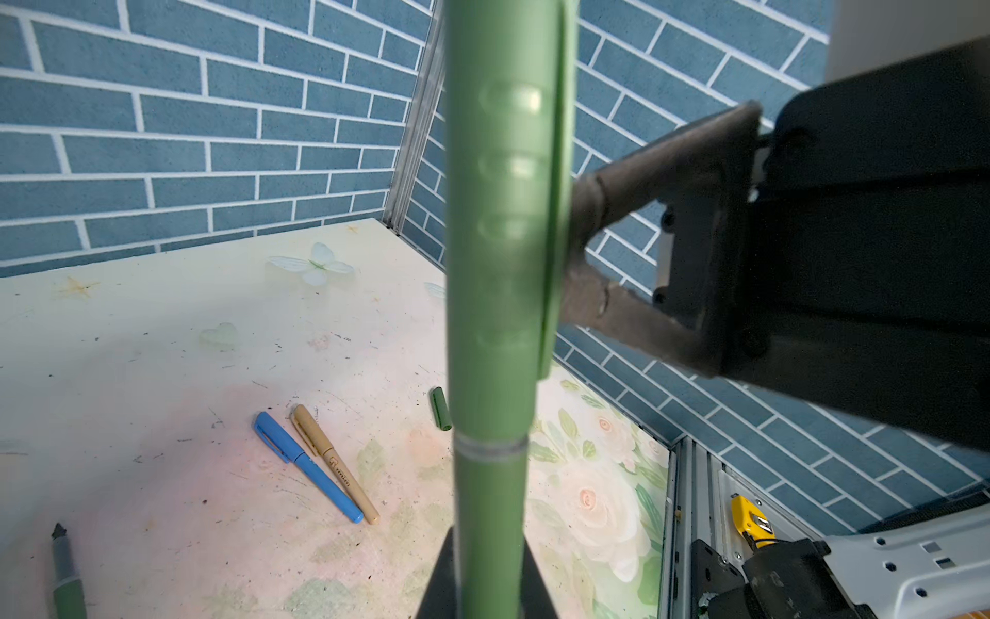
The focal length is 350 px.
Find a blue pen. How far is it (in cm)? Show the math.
Location: (269, 430)
Edge pixels: (256, 417), (360, 521)
Size in pixels = √((360 − 256)² + (521 − 417)²) = 147 px
Actual size ≈ 13.4 cm
Distance from the camera = focal length × actual size ÷ size in pixels = 350 × 13.4 ÷ 147 = 31.9 cm
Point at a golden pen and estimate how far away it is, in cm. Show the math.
Location: (307, 428)
Edge pixels: (293, 409), (375, 523)
Size in pixels = √((375 − 293)² + (523 − 409)²) = 140 px
Actual size ≈ 13.3 cm
Distance from the camera = focal length × actual size ÷ size in pixels = 350 × 13.3 ÷ 140 = 33.2 cm
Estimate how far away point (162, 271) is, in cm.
40.5
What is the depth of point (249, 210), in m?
0.494
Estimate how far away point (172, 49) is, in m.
0.336
